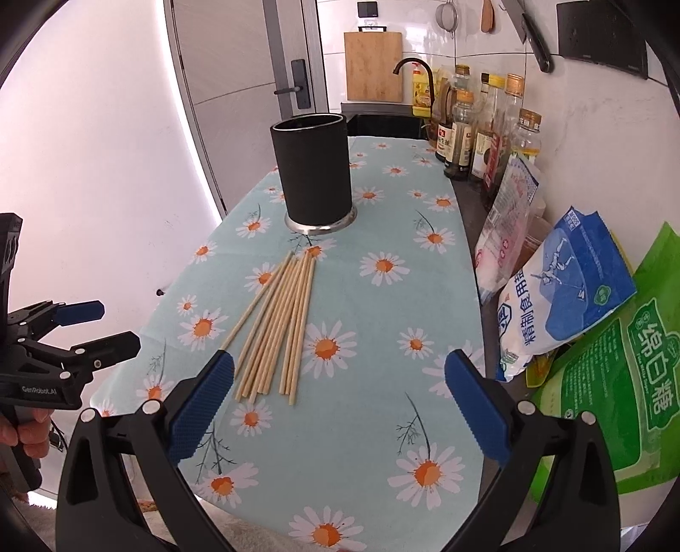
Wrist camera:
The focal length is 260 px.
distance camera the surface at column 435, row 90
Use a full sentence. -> From the viewpoint of this photo, the surface at column 435, row 90 is 80.5 cm away.
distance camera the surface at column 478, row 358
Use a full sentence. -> From the viewpoint of this photo, the surface at column 478, row 358 is 22.9 cm away.
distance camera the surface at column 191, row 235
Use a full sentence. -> From the viewpoint of this photo, the surface at column 191, row 235 is 157.8 cm away.
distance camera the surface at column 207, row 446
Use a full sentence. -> From the viewpoint of this photo, the surface at column 207, row 446 is 18.8 cm away.
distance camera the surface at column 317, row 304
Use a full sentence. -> From the viewpoint of this photo, the surface at column 317, row 304 is 29.8 cm away.
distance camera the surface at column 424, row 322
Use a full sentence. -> From the viewpoint of this photo, the surface at column 424, row 322 is 26.8 cm away.
